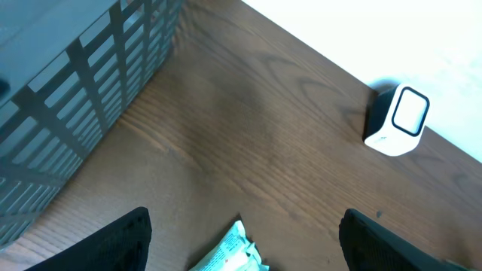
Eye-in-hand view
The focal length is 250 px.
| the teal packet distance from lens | 33.1 cm |
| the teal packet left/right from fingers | left by 1.0 cm |
